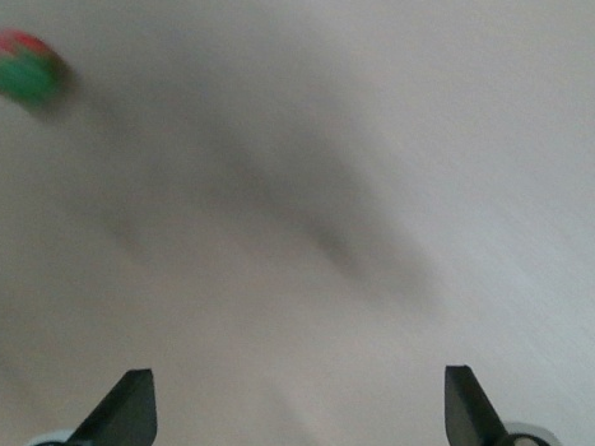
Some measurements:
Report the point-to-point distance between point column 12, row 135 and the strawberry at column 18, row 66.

0.032 metres

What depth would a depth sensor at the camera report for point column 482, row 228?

0.206 metres

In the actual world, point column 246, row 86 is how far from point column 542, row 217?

0.139 metres

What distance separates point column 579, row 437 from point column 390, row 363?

0.087 metres

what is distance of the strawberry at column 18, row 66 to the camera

0.230 metres

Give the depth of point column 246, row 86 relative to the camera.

0.216 metres

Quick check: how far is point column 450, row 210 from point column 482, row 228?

0.016 metres

